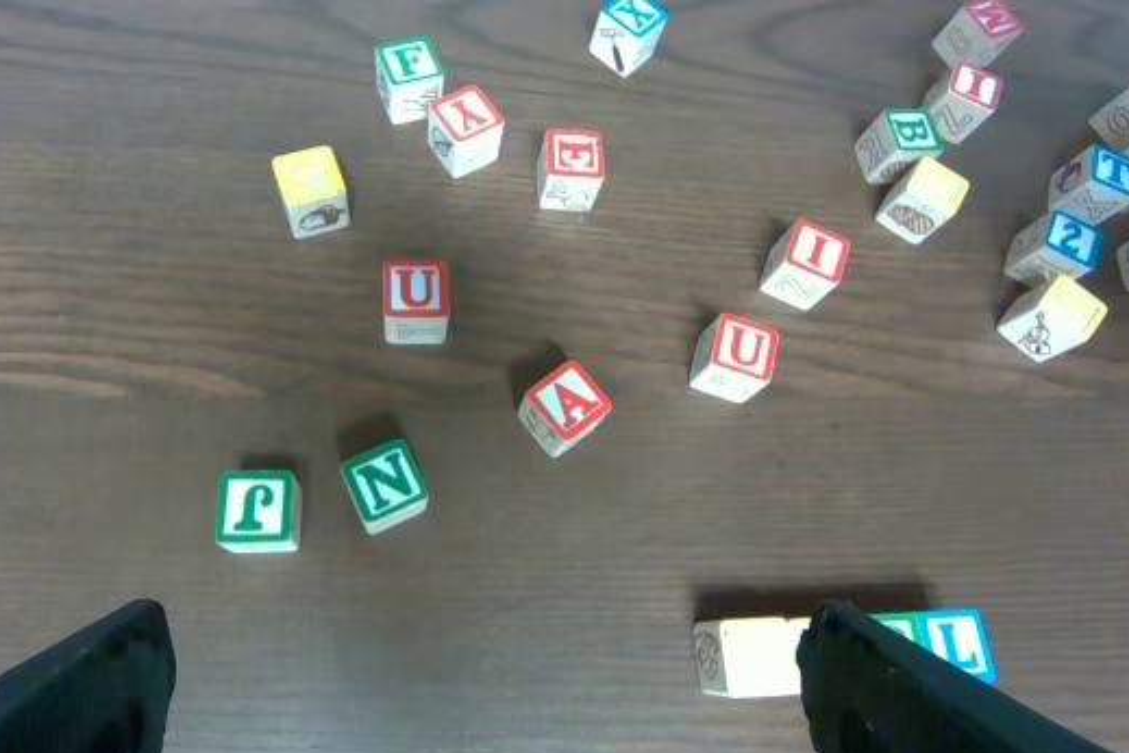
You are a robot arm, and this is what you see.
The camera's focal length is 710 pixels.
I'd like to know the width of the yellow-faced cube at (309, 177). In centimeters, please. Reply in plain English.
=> The width across the yellow-faced cube at (309, 177) works out to 3.0cm.
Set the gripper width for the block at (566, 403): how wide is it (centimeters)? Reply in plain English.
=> The block at (566, 403) is approximately 3.9cm in width.
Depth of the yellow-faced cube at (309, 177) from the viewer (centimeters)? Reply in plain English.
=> From the viewpoint of this photo, the yellow-faced cube at (309, 177) is 35.3cm away.
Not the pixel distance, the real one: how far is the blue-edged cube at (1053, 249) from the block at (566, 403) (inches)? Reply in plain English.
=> The distance of the blue-edged cube at (1053, 249) from the block at (566, 403) is about 11.6in.
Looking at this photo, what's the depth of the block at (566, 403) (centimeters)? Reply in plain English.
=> In camera coordinates, the block at (566, 403) has a depth of 32.4cm.
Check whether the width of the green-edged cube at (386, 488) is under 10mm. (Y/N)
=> N
